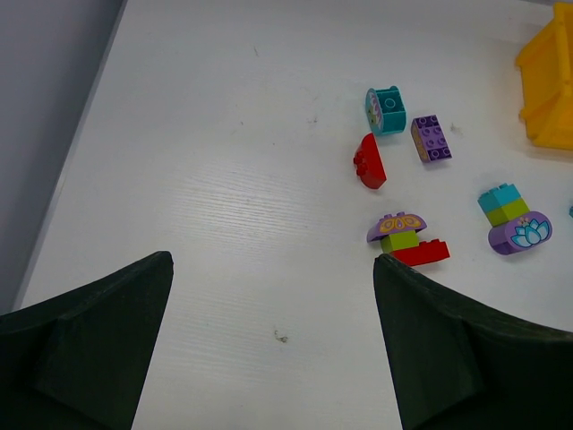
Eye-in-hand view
### How much do the fingers need to go left or right to get in line with the teal lego at (386, 109)? Roughly is fine.
5 inches right.

### how far till the fingertips are even with the teal lego at (386, 109)
Roughly is fine.
Around 12 inches.

